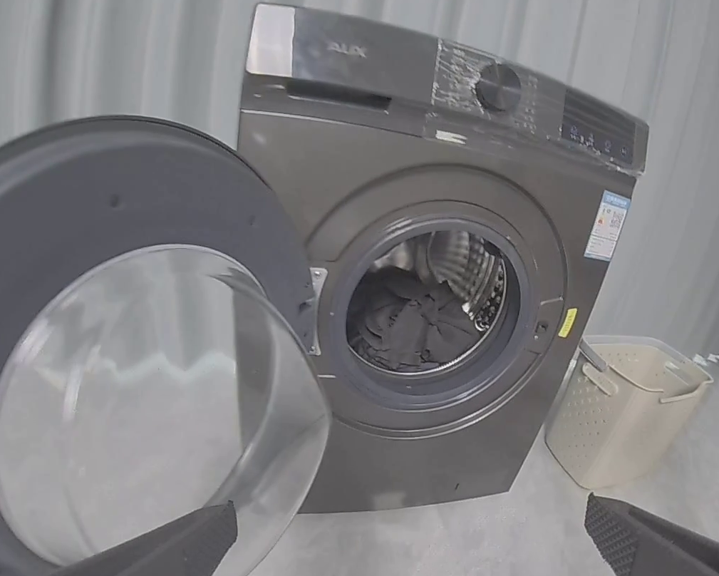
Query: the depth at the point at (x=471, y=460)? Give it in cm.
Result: About 67.1 cm.
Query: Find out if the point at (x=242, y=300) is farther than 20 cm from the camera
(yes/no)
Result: Yes.
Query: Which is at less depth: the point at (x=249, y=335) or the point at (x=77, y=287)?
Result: The point at (x=77, y=287).
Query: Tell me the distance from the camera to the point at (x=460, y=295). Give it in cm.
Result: About 79.7 cm.
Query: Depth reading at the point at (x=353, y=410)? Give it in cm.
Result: About 58.1 cm.
